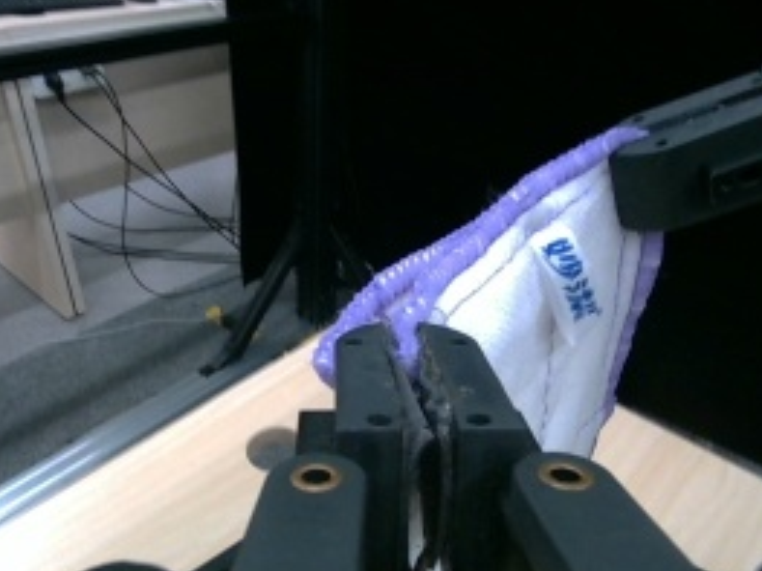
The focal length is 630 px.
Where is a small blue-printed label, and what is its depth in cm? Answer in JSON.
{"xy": [551, 244], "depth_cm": 14.8}
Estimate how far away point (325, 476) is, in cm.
7.0
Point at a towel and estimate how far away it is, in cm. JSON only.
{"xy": [537, 279], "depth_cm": 14.7}
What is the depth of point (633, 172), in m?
0.149
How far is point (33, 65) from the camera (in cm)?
96.1
